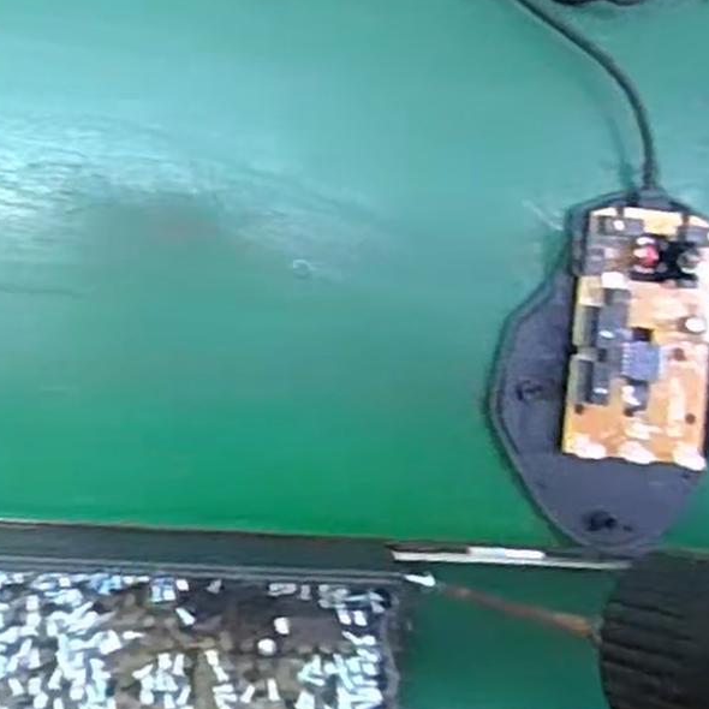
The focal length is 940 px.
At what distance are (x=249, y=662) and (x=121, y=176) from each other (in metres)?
0.15

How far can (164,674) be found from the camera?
288 millimetres

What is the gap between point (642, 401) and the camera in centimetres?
31.9

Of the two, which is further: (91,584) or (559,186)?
(559,186)

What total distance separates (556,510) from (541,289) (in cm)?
7.1

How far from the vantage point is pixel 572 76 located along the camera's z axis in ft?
1.01

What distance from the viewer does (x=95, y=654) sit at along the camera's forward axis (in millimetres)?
280

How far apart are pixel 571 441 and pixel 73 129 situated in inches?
7.30

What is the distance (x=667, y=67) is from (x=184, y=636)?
233 mm

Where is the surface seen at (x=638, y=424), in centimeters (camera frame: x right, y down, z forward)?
(8.7, 2.0, 31.9)

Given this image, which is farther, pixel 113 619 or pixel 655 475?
pixel 655 475

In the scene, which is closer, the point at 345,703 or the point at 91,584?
the point at 91,584

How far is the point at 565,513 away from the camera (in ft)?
1.07

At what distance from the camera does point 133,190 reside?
0.914 feet

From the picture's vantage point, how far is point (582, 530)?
0.33 m

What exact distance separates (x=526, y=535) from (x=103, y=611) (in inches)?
5.47

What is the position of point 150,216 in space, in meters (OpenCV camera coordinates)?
(-0.064, -0.043, 0.284)

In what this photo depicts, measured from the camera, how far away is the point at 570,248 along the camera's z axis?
316 millimetres

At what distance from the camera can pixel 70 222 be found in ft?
0.90

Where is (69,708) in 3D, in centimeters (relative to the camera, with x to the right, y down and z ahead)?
(-8.5, 10.3, 28.1)
